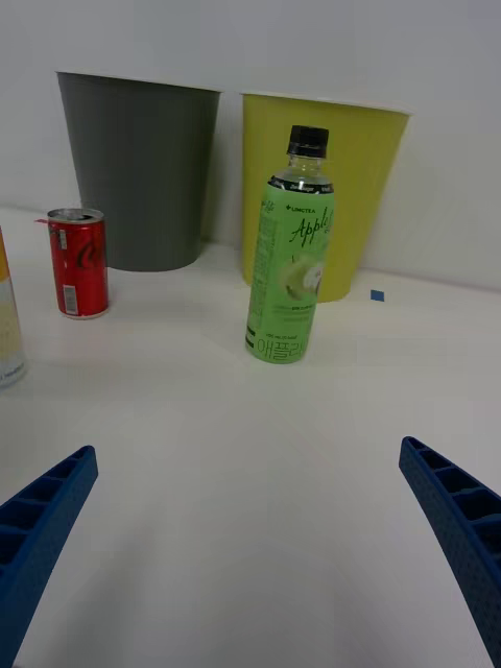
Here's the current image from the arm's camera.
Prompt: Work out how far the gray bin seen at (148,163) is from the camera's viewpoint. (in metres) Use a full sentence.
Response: In camera coordinates, the gray bin seen at (148,163) has a depth of 0.493 m.

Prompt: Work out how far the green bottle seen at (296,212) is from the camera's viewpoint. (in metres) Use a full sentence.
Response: In camera coordinates, the green bottle seen at (296,212) has a depth of 0.325 m.

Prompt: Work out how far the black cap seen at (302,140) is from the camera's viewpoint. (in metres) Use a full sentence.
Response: In camera coordinates, the black cap seen at (302,140) has a depth of 0.315 m.

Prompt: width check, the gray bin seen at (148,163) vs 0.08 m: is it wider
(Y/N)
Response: Y

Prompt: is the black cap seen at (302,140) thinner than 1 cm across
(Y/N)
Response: N

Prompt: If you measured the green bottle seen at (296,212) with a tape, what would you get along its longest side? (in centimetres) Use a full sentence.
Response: Lengthwise, the green bottle seen at (296,212) comes in at around 20.5 cm.

